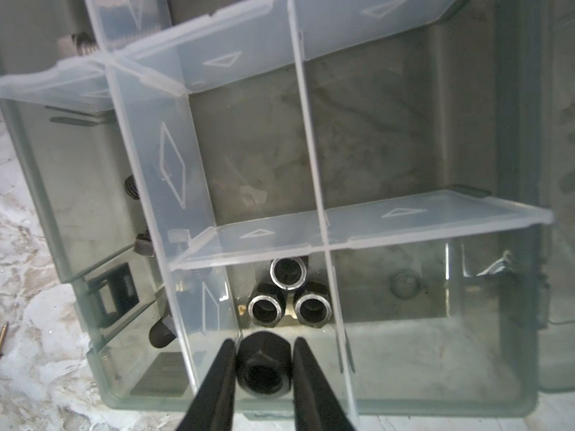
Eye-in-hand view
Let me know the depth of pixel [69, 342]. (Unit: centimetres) 18.2 centimetres.
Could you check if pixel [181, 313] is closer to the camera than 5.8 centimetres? No.
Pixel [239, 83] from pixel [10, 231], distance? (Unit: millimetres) 204 millimetres.
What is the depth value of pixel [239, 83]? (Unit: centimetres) 12.6 centimetres.
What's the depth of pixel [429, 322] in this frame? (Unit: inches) 5.8 inches.
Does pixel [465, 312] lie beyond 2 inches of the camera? Yes.
